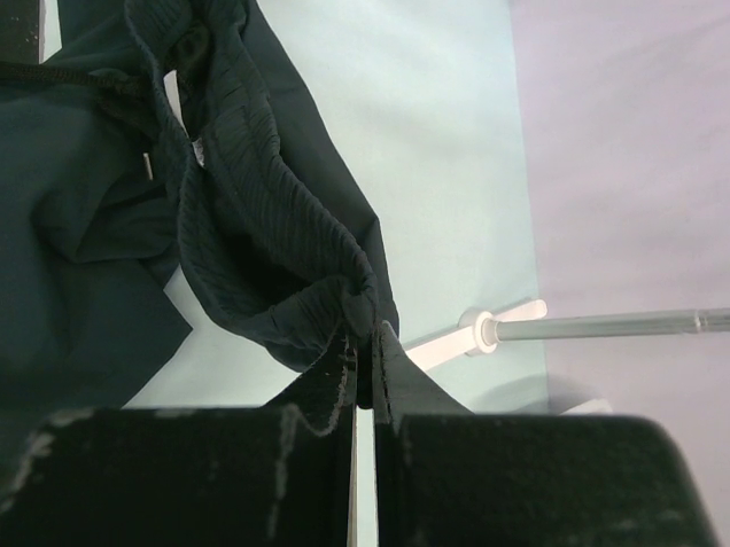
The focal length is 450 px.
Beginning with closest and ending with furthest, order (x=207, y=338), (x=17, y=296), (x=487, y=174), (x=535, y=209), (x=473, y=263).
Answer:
(x=17, y=296)
(x=207, y=338)
(x=473, y=263)
(x=487, y=174)
(x=535, y=209)

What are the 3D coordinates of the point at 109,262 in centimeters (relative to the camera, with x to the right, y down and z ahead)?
(-16.5, -0.7, 28.9)

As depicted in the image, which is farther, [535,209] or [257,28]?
[535,209]

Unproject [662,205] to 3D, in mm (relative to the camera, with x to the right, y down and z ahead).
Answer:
(428, -97, 634)

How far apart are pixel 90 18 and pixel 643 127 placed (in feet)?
2.283

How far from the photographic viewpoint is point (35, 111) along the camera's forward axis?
245 mm

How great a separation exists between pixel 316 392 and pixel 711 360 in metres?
0.699

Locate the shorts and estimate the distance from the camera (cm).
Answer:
[245,216], 19.3 cm

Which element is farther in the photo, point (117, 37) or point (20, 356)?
point (117, 37)

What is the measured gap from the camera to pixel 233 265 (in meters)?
0.200

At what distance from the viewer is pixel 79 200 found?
255 millimetres

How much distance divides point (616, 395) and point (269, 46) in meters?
0.679

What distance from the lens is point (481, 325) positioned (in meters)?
0.575

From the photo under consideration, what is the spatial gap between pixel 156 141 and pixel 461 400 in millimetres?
460

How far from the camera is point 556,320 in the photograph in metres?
0.514

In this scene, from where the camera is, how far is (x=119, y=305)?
0.956 feet

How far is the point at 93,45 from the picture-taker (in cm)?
28.7

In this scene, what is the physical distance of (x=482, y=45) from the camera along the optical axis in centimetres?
71.4
